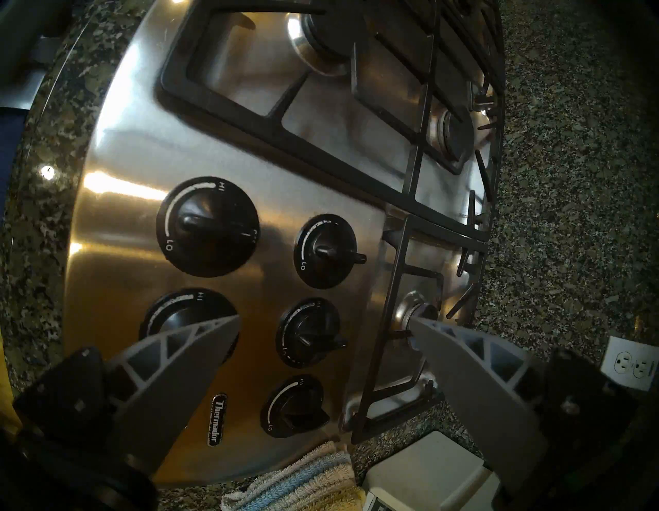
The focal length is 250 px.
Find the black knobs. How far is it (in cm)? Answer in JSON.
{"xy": [206, 227], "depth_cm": 14.2}
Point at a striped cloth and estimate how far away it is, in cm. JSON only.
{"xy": [292, 482], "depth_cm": 21.2}
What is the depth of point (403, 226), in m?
0.255
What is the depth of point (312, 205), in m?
0.215
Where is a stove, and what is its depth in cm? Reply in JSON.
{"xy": [141, 142], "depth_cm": 13.6}
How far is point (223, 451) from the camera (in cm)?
19.2
